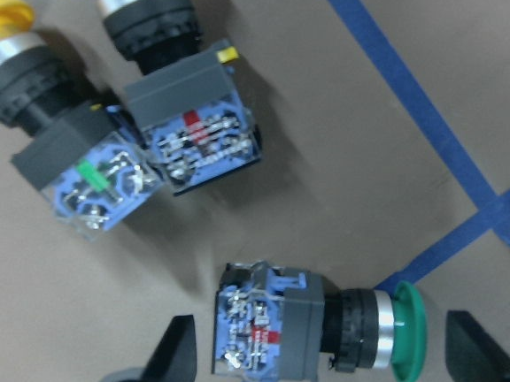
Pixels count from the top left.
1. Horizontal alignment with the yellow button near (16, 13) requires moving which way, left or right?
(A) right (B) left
(B)
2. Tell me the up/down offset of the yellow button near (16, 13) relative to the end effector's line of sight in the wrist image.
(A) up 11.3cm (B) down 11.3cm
(A)
